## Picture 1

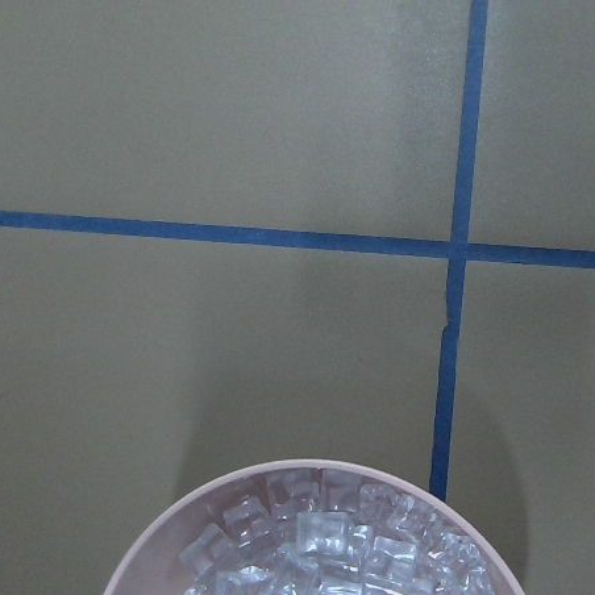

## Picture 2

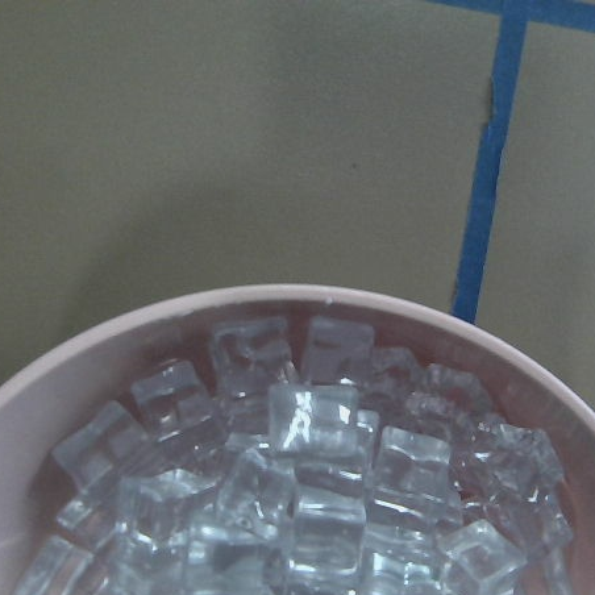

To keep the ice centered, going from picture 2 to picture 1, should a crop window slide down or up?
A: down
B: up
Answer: A: down
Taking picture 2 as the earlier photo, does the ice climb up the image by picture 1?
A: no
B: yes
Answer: A: no
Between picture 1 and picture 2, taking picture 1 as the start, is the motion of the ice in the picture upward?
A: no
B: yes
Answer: B: yes
